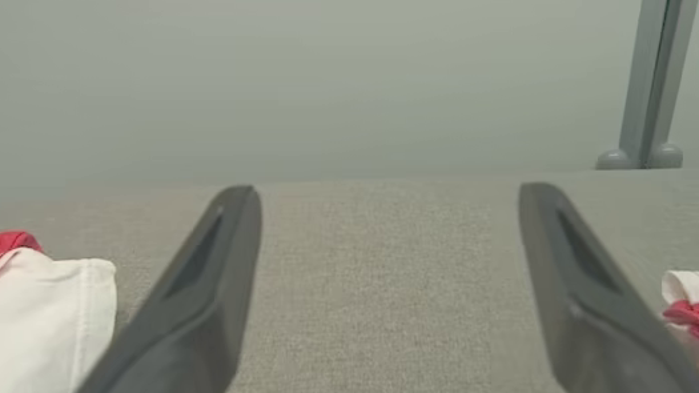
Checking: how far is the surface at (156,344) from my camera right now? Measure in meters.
0.077 m
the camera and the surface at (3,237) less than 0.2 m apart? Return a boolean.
False
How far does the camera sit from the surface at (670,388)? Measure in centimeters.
6.7 cm
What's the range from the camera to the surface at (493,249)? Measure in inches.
15.6 in
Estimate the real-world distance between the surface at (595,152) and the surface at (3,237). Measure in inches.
25.8 in
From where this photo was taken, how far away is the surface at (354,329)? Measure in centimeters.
34.0 cm
